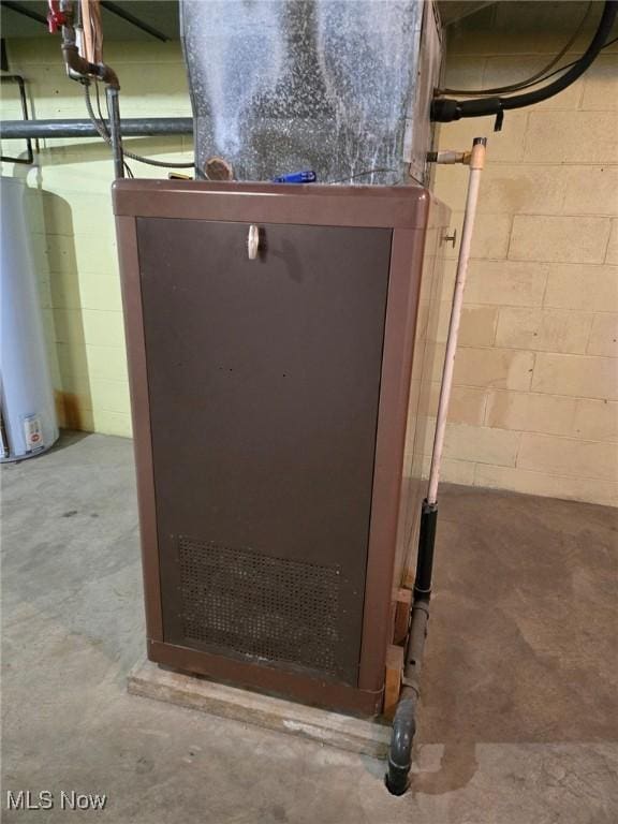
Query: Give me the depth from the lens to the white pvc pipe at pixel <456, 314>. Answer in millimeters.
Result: The z-distance from the camera to the white pvc pipe at pixel <456, 314> is 1716 mm.
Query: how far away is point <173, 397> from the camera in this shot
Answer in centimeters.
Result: From the viewpoint of this photo, point <173, 397> is 153.3 cm away.
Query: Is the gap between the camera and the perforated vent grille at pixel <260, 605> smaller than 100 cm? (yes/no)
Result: no
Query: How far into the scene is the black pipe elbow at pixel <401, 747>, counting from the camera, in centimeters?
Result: The distance from the camera to the black pipe elbow at pixel <401, 747> is 151.8 cm.
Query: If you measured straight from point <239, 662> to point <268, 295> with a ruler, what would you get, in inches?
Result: Point <239, 662> and point <268, 295> sit about 35.4 in from each other.
